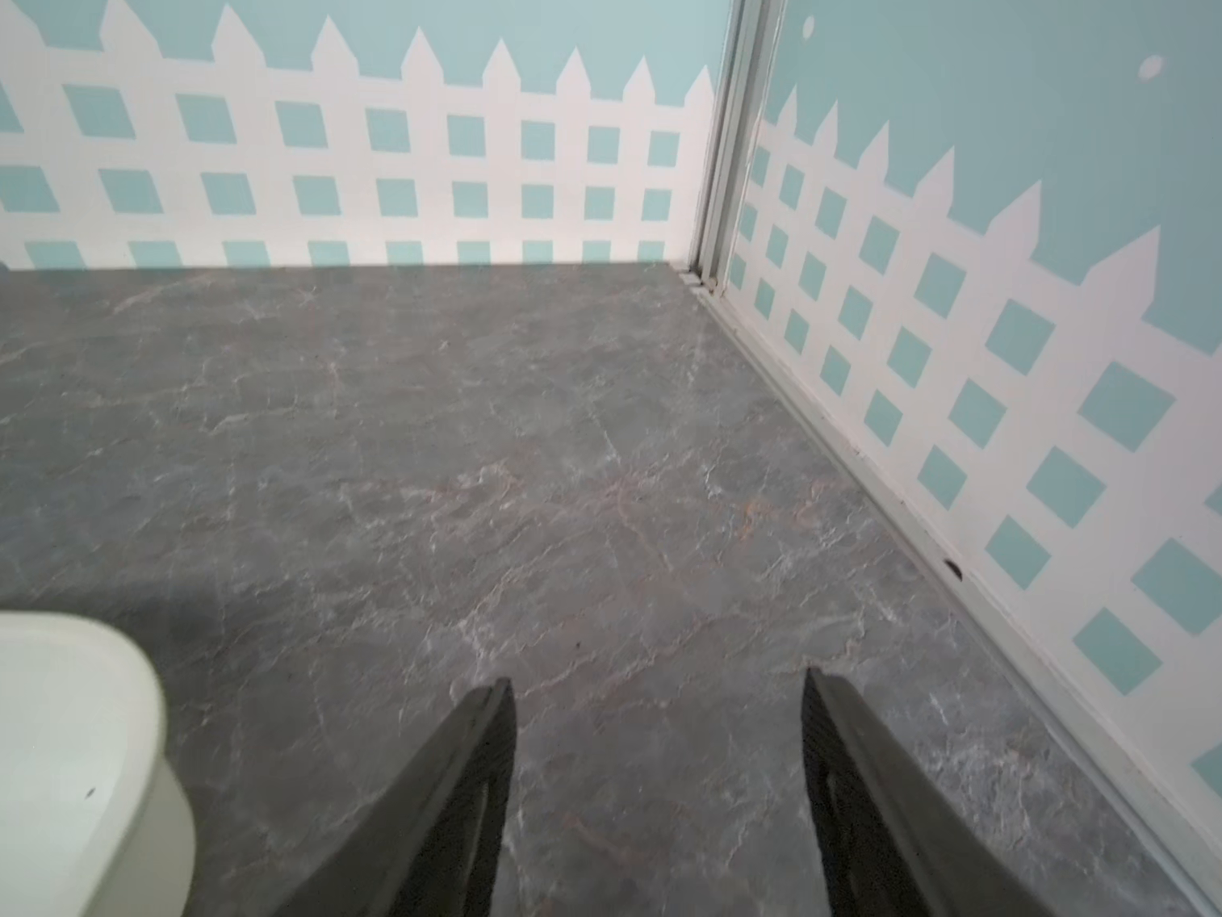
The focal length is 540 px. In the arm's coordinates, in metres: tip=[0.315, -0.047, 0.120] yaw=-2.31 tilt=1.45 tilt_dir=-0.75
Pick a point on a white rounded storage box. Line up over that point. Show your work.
White rounded storage box: at (43, 814)
Spot straight below the gripper: below the picture
Offset right in the picture ≈ -0.164 m
Offset up in the picture ≈ 0.017 m
Picture right, in the arm's axes = (cos(yaw), sin(yaw)) = (cos(-2.31), sin(-2.31)) = (-0.674, -0.739)
Picture up, in the arm's axes = (-sin(yaw), cos(yaw)) = (0.739, -0.674)
Move = offset right × picture right + offset up × picture up = -0.164 × (-0.674, -0.739) + 0.017 × (0.739, -0.674) = (0.123, 0.110) m
New position = tip + move = (0.315, -0.047) + (0.123, 0.110) = (0.438, 0.063) m
Distance to move = √(0.123² + 0.110²) = 0.165 m
Lined up before moving (within 0.02 m)? 0.165 ≥ 0.02, so no
